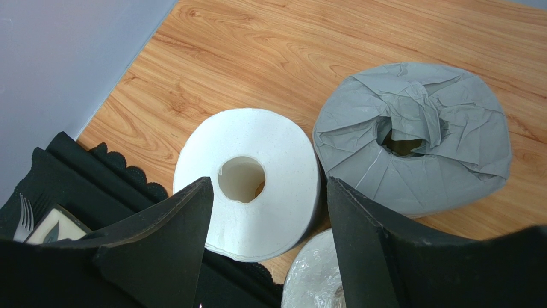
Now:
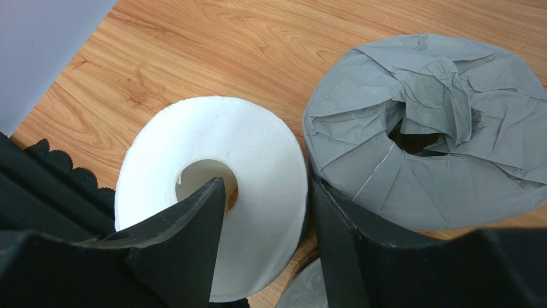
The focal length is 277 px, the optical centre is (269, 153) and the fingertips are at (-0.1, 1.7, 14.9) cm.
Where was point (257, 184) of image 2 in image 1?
[280, 174]
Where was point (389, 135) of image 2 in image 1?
[381, 142]
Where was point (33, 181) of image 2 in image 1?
[97, 177]
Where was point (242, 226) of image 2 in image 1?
[268, 207]
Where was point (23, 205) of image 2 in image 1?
[90, 196]
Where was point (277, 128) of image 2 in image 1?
[295, 132]
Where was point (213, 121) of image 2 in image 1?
[245, 127]
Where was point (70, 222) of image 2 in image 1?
[127, 209]
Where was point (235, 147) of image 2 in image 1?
[262, 147]
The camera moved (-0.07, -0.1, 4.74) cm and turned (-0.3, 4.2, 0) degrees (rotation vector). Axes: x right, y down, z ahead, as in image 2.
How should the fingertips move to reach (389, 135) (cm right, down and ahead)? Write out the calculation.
In image 1: (381, 142)
Lens distortion: small
Corrected for the turn = (381, 142) rotated by (0.3, -4.2, 0) degrees = (358, 141)
Disparity in x = 358 - 389 = -31 px
Pixels from centre = 358 - 269 = 89 px
Depth = (focal length × move right - pixels from centre × move ahead) / disparity = (277 × (-0.07) - 89 × 4.74) / (-31) = (-19.39 - 421.86) / (-31) = -441.25 / (-31) = 14.2 cm
Right of the camera = (x - centre x) × depth / focal length = (389 - 269) × 14.2 / 277 = 6.2 cm
Down from the camera = (y - centre y) × depth / focal length = (135 - 153) × 14.2 / 277 = -0.9 cm
Offset = (right, down, depth) - fingertips = (6.2, -0.9, 14.2) - (-0.1, 1.7, 14.9) = (6.3, -2.6, -0.7) cm
If I closed now, would that point be between the fingertips? no
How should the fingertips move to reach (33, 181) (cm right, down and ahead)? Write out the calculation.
In image 1: (97, 177)
Lens distortion: small
Corrected for the turn = (97, 177) rotated by (0.3, -4.2, 0) degrees = (68, 177)
Disparity in x = 68 - 33 = 35 px
Pixels from centre = 68 - 269 = -201 px
Depth = (focal length × move right - pixels from centre × move ahead) / disparity = (277 × (-0.07) - (-201) × 4.74) / 35 = (-19.39 - (-952.74)) / 35 = 933.35 / 35 = 26.7 cm
Right of the camera ≈ -23.1 cm
Down from the camera ≈ 2.8 cm
Offset = (right, down, depth) - fingertips = (-23.1, 2.8, 26.7) - (-0.1, 1.7, 14.9) = (-23.0, 1.1, 11.8) cm
If I closed now, would that point be between the fingertips? no
